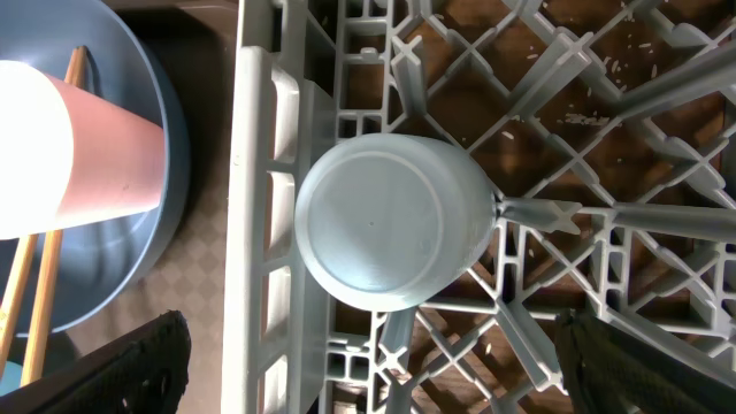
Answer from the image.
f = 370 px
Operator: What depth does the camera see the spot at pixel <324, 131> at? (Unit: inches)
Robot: 7.5 inches
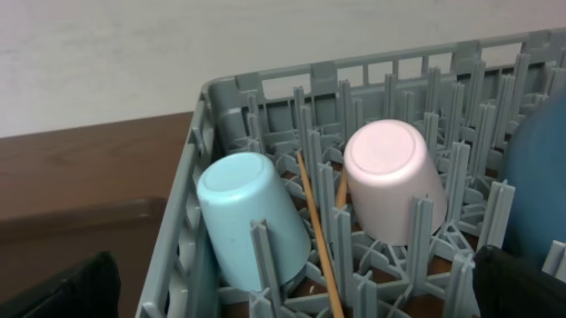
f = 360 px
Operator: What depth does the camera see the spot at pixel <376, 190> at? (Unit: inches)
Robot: 9.3 inches
